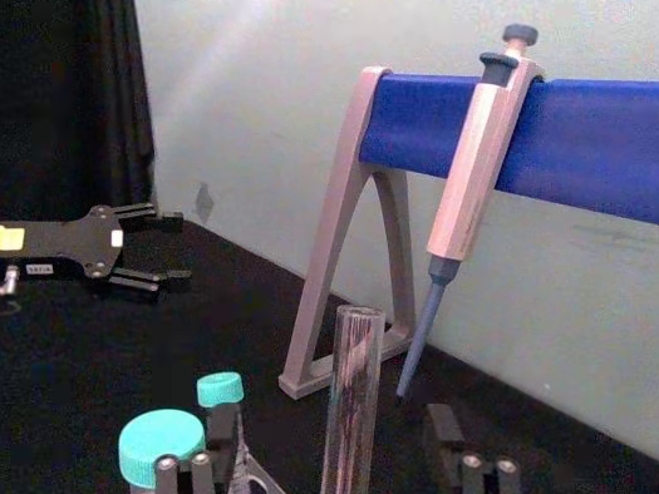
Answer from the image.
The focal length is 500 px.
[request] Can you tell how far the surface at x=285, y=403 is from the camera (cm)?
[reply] 42.4 cm
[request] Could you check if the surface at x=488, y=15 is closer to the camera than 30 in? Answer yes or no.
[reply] yes
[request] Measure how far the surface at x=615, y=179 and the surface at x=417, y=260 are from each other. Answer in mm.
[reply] 275 mm
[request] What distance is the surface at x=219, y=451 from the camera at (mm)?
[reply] 139 mm
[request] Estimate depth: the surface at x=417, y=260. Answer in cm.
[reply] 52.4 cm
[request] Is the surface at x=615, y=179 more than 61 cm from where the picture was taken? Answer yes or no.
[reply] no
